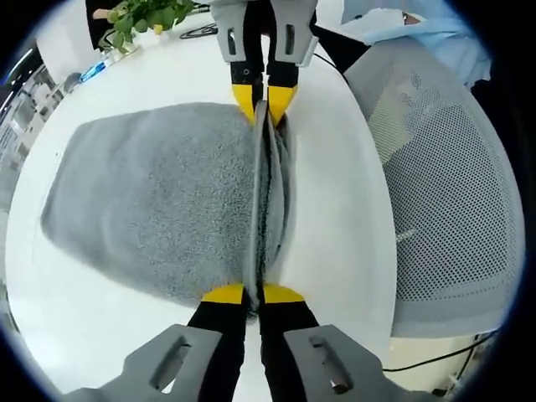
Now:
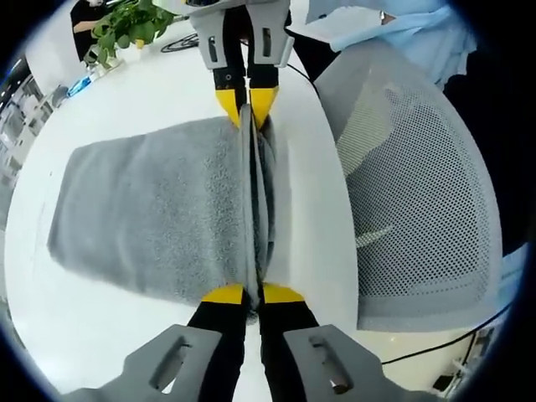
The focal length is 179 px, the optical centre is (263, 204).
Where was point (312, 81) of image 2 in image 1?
[342, 72]
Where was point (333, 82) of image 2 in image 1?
[363, 75]
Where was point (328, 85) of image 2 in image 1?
[358, 77]
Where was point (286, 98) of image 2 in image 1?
[319, 86]
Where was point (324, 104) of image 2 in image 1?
[356, 96]
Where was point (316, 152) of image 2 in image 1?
[355, 142]
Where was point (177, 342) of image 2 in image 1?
on the gripper
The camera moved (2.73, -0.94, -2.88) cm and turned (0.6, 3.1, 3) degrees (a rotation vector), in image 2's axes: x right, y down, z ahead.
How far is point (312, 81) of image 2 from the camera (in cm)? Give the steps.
In image 1: (342, 72)
Lens distortion: too large to triangulate
Depth by eye ~ 29.4 cm
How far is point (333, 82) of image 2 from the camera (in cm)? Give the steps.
In image 1: (363, 75)
Lens distortion: too large to triangulate
Depth by eye ~ 25.1 cm
